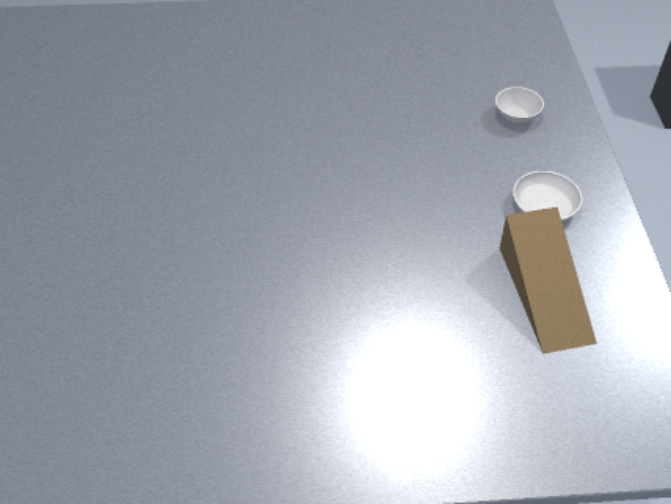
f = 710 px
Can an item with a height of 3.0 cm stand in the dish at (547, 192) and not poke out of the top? No
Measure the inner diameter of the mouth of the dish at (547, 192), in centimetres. 11.0 cm
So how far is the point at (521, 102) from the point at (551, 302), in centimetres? 48.9 cm
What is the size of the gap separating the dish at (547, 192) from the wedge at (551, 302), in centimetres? 2.3 cm
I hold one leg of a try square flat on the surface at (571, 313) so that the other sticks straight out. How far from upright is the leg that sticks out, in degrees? 22 deg
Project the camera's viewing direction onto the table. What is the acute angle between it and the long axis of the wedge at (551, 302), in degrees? 6 deg
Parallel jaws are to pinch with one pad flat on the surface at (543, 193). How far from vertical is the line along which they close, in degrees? 0 deg
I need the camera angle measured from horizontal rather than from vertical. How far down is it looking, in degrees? 51 deg
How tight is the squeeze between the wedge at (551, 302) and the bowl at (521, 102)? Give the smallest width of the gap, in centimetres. 27.1 cm
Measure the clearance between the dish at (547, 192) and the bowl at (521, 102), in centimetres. 13.3 cm
